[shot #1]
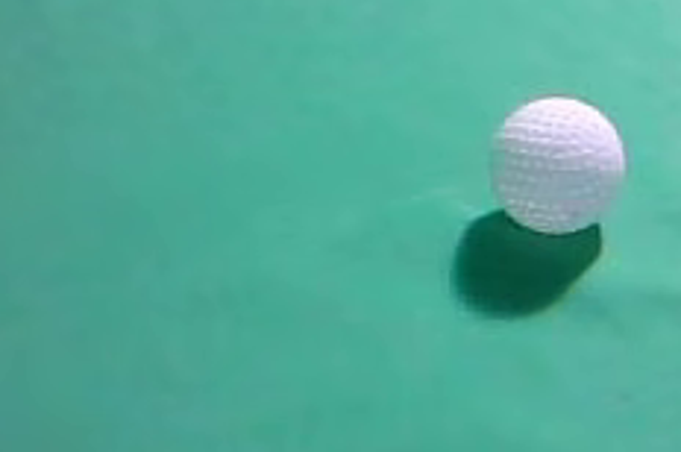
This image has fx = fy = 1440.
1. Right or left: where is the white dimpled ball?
right
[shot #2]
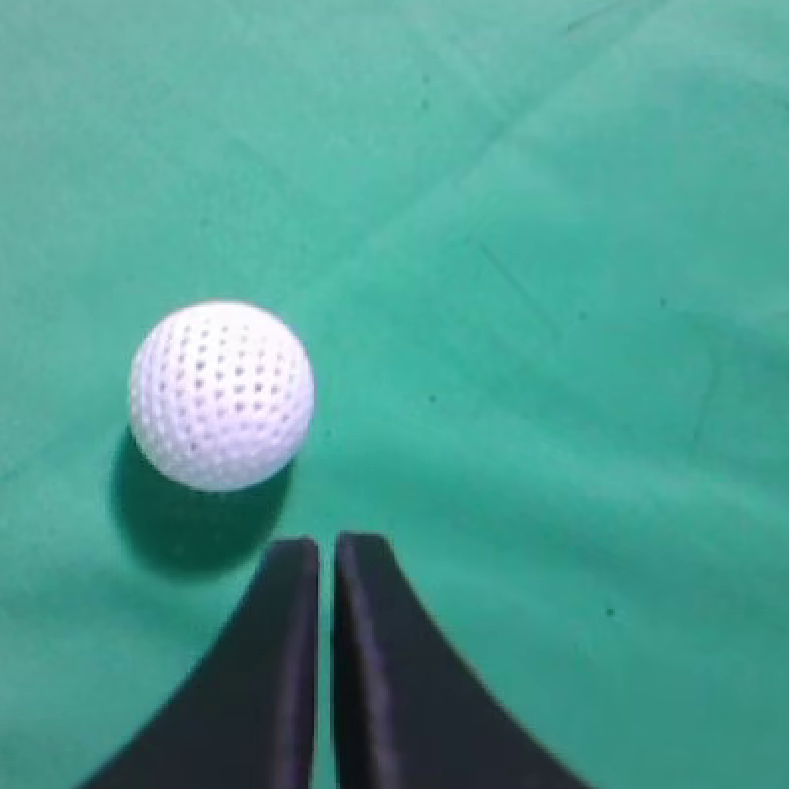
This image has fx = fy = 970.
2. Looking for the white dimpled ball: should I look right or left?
left
